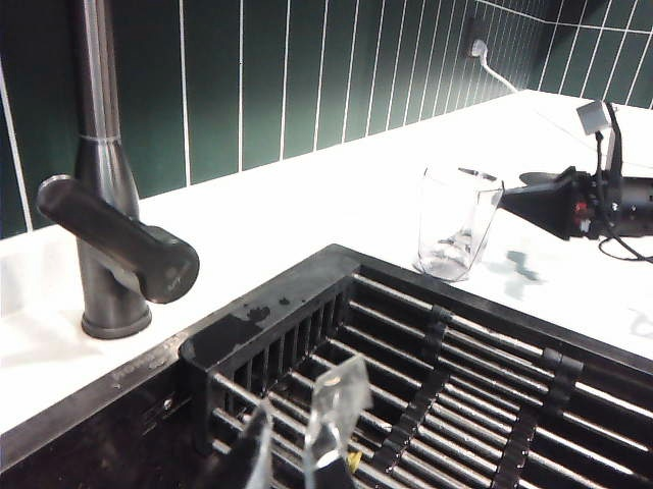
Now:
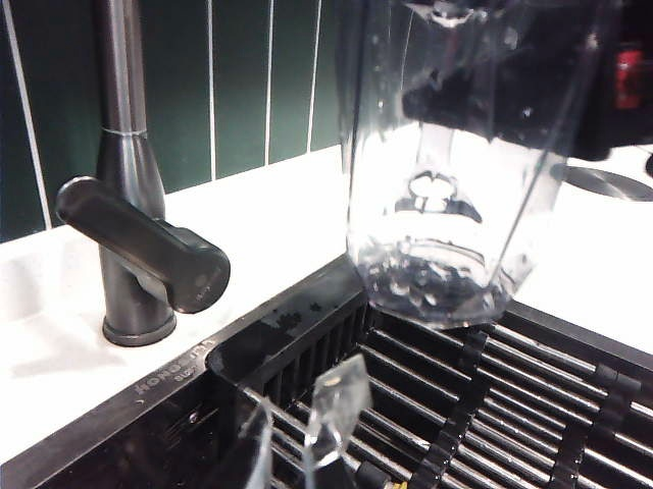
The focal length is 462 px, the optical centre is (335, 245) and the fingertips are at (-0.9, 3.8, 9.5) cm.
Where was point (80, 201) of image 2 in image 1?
[59, 198]
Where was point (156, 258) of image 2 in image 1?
[129, 250]
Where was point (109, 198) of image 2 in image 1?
[86, 195]
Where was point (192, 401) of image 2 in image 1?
[166, 388]
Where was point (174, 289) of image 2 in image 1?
[147, 281]
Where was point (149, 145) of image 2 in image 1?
[123, 150]
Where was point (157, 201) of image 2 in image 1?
[131, 200]
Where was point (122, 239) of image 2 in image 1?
[98, 233]
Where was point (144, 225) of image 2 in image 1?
[118, 221]
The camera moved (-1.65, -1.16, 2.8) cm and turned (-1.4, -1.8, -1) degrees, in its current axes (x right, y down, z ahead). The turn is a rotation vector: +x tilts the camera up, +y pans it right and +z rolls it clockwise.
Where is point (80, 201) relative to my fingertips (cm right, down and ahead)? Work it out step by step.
In image 1: (59, 198)
Lens distortion: small
Corrected for the turn = (59, 198) rotated by (1.4, 1.8, 1) degrees = (79, 183)
Parallax in y = 183 - 201 = -18 px
Pixels from centre = 183 - 245 = -62 px
Depth = (focal length * move down - pixels from centre * move ahead) / parallax = (462 * (-1.16) - (-62) * 2.8) / (-18) = (-535.92 - (-173.6)) / (-18) = -362.32 / (-18) = 20.1 cm
Right of the camera = (x - centre x) * depth / focal length = (80 - 335) * 20.1 / 462 = -11.1 cm
Down from the camera = (y - centre y) * depth / focal length = (201 - 245) * 20.1 / 462 = -1.9 cm
From the fingertips = (right, down, depth) - fingertips = (-11.1, -1.9, 20.1) - (-0.9, 3.8, 9.5) = (-10.2, -5.7, 10.6) cm
Between the fingers? no
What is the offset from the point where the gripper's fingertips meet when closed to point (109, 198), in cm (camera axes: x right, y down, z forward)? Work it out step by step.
In image 1: (86, 195)
Lens distortion: small
Corrected for the turn = (86, 195) rotated by (1.4, 1.8, 1) degrees = (105, 180)
Parallax in y = 180 - 198 = -18 px
Pixels from centre = 180 - 245 = -65 px
Depth = (focal length * move down - pixels from centre * move ahead) / parallax = (462 * (-1.16) - (-65) * 2.8) / (-18) = (-535.92 - (-182)) / (-18) = -353.92 / (-18) = 19.7 cm
Right of the camera = (x - centre x) * depth / focal length = (109 - 335) * 19.7 / 462 = -9.6 cm
Down from the camera = (y - centre y) * depth / focal length = (198 - 245) * 19.7 / 462 = -2.0 cm
From the fingertips = (right, down, depth) - fingertips = (-9.6, -2.0, 19.7) - (-0.9, 3.8, 9.5) = (-8.7, -5.8, 10.2) cm
Between the fingers? no
